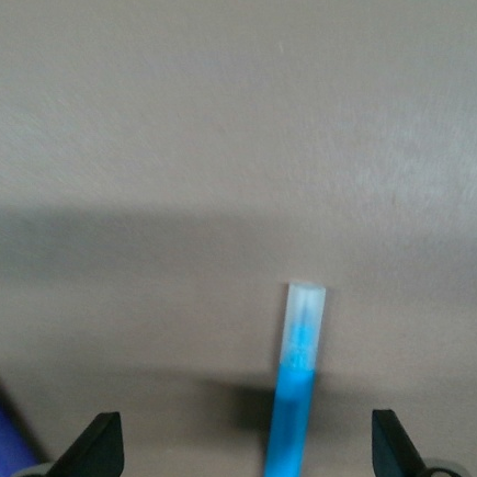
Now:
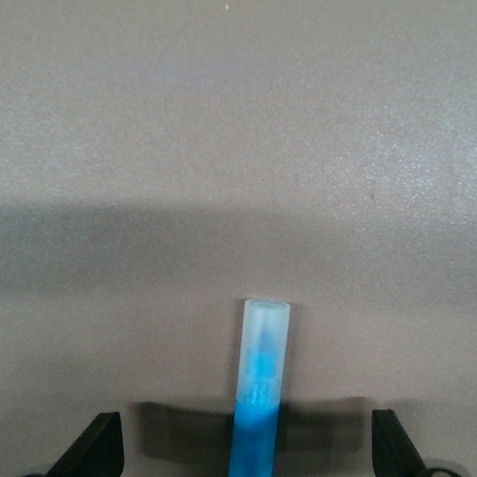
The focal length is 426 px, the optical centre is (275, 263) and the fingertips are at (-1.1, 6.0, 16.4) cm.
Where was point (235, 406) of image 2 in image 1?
[278, 372]
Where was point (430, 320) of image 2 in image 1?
[437, 303]
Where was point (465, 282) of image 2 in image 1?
[466, 273]
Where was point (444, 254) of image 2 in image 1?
[450, 250]
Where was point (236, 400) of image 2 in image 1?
[279, 367]
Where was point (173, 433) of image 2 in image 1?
[222, 399]
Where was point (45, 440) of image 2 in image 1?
[104, 399]
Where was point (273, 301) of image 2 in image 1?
[312, 284]
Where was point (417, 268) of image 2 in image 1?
[427, 260]
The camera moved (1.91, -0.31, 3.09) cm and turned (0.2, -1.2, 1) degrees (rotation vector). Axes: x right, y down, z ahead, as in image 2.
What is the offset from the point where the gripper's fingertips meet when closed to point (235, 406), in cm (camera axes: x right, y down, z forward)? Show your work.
Same point in image 1: (278, 372)
Lens distortion: small
Corrected for the turn = (278, 372) rotated by (-0.2, 1.2, -1) degrees = (289, 373)
Shift in x = 289 - 235 = 54 px
Pixels from centre = 289 - 275 = 14 px
Depth = (focal length · move right - pixels from centre · move ahead) / shift = (426 · 1.91 - 14 · 3.09) / 54 = (813.66 - 43.26) / 54 = 770.4 / 54 = 14.3 cm
Right of the camera = (x - centre x) · depth / focal length = (235 - 275) · 14.3 / 426 = -1.3 cm
Down from the camera = (y - centre y) · depth / focal length = (406 - 263) · 14.3 / 426 = 4.8 cm
Offset = (right, down, depth) - fingertips = (-1.3, 4.8, 14.3) - (-1.1, 6.0, 16.4) = (-0.2, -1.2, -2.1) cm
Between the fingers? maybe
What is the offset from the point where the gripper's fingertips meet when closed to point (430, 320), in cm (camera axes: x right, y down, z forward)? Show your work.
Same point in image 1: (437, 303)
Lens distortion: small
Corrected for the turn = (437, 303) rotated by (-0.2, 1.2, -1) degrees = (448, 302)
Shift in x = 448 - 430 = 18 px
Pixels from centre = 448 - 275 = 173 px
Depth = (focal length · move right - pixels from centre · move ahead) / shift = (426 · 1.91 - 173 · 3.09) / 18 = (813.66 - 534.57) / 18 = 279.09 / 18 = 15.5 cm
Right of the camera = (x - centre x) · depth / focal length = (430 - 275) · 15.5 / 426 = 5.6 cm
Down from the camera = (y - centre y) · depth / focal length = (320 - 263) · 15.5 / 426 = 2.1 cm
Offset = (right, down, depth) - fingertips = (5.6, 2.1, 15.5) - (-1.1, 6.0, 16.4) = (6.7, -3.9, -0.9) cm
Between the fingers? no
